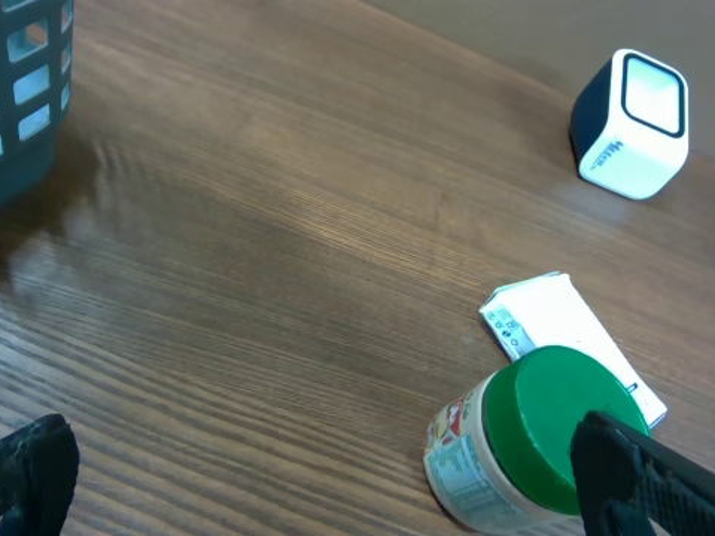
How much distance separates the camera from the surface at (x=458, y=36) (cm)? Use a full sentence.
From the look of it, the surface at (x=458, y=36) is 57.6 centimeters from the camera.
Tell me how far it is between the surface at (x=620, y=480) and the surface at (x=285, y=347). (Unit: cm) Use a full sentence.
From the surface at (x=620, y=480) to the surface at (x=285, y=347) it is 20.2 centimeters.
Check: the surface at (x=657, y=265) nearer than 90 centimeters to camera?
Yes
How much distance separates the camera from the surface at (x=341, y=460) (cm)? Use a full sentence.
The z-distance from the camera to the surface at (x=341, y=460) is 24.0 centimeters.
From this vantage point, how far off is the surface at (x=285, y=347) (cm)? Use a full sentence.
The image puts the surface at (x=285, y=347) at a depth of 26.4 centimeters.
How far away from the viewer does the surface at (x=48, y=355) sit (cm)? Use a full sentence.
The surface at (x=48, y=355) appears at a camera distance of 21.6 centimeters.
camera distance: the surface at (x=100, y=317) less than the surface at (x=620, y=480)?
No
